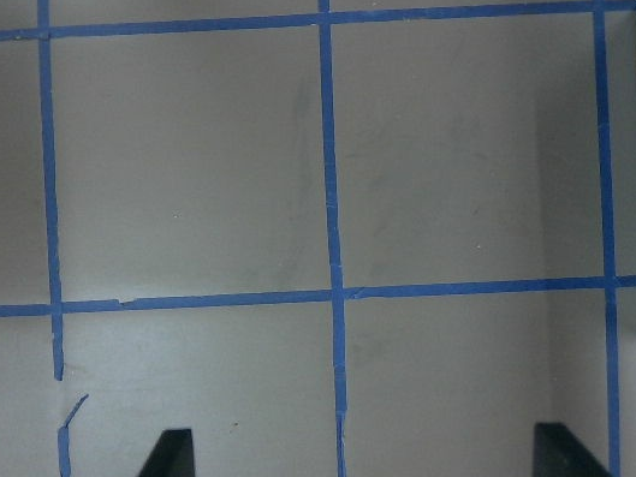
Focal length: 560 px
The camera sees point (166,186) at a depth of 19.2 inches.
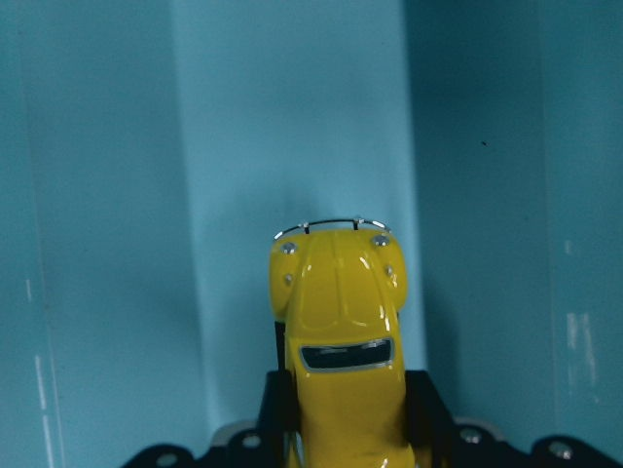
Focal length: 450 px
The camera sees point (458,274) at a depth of 7.9 inches.
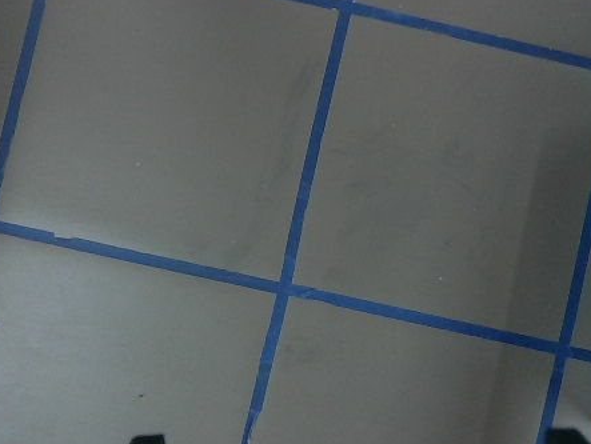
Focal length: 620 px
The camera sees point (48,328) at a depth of 20.0 inches.
